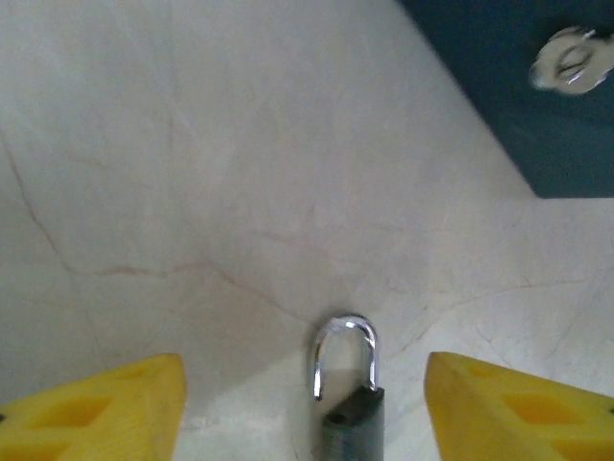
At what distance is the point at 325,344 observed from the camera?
0.129 m

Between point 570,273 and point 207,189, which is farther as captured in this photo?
point 570,273

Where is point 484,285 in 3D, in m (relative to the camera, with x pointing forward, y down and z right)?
(0.173, 0.025, 0.081)

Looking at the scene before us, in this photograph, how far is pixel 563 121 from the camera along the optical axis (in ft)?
0.466

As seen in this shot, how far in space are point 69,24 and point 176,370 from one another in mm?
85

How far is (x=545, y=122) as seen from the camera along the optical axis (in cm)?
14.7

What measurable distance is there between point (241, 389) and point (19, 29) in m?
0.108

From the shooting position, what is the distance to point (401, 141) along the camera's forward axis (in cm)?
14.2

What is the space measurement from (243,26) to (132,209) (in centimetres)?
6.1

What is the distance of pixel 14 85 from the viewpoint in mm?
82

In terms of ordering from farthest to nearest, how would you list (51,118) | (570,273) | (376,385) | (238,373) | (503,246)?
(570,273) > (503,246) > (376,385) > (238,373) > (51,118)

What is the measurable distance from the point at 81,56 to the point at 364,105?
0.086 m

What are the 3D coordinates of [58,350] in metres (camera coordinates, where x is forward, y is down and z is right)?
(0.089, 0.029, -0.060)

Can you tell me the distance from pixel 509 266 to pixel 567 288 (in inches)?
2.31

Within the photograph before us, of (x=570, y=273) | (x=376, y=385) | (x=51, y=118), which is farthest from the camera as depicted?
(x=570, y=273)

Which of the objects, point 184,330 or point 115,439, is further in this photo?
point 184,330

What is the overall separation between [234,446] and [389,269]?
0.260 ft

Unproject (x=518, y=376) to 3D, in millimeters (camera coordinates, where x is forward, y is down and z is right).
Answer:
(76, 30, 43)

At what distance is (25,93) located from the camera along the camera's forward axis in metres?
0.083

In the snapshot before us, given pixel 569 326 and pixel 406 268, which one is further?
pixel 569 326

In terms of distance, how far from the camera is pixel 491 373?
7.8cm

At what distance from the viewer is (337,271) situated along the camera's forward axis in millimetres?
130

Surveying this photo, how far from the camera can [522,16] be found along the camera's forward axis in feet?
0.383
